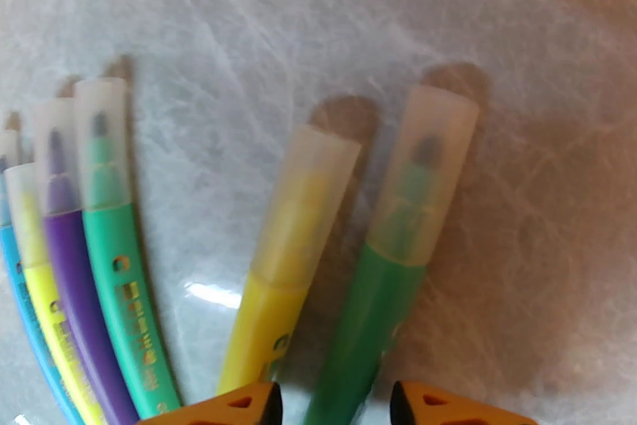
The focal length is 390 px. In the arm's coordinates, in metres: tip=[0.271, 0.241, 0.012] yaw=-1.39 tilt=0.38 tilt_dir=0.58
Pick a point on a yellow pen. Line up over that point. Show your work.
Yellow pen: at (265, 321)
Going straight down, the gripper lands at: (335, 386)
Offset right in the image ~ -0.017 m
Offset up in the image ~ 0.020 m
Image right, in the arm's axes = (cos(yaw), sin(yaw)) = (cos(-1.39), sin(-1.39)) = (0.180, -0.984)
Image up, in the arm's axes = (-sin(yaw), cos(yaw)) = (0.984, 0.180)
Move = offset right * image right + offset up * image up = -0.017 * (0.180, -0.984) + 0.020 * (0.984, 0.180) = (0.017, 0.020) m
New position = tip + move = (0.271, 0.241) + (0.017, 0.020) = (0.288, 0.261) m
Distance to move = sqrt(0.017**2 + 0.020**2) = 0.026 m
Lined up before the move (within 0.02 m)? 0.026 >= 0.02, so no
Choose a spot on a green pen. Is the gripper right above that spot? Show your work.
Green pen: at (369, 316)
Going straight down, the gripper lands at: (335, 386)
Offset right in the image ~ 0.007 m
Offset up in the image ~ 0.024 m
Image right, in the arm's axes = (cos(yaw), sin(yaw)) = (cos(-1.39), sin(-1.39)) = (0.180, -0.984)
Image up, in the arm's axes = (-sin(yaw), cos(yaw)) = (0.984, 0.180)
Move = offset right * image right + offset up * image up = 0.007 * (0.180, -0.984) + 0.024 * (0.984, 0.180) = (0.025, -0.003) m
New position = tip + move = (0.271, 0.241) + (0.025, -0.003) = (0.296, 0.238) m
Distance to move = sqrt(0.025**2 + (-0.003)**2) = 0.025 m
Lined up (within 0.02 m)? 0.025 >= 0.02, so no
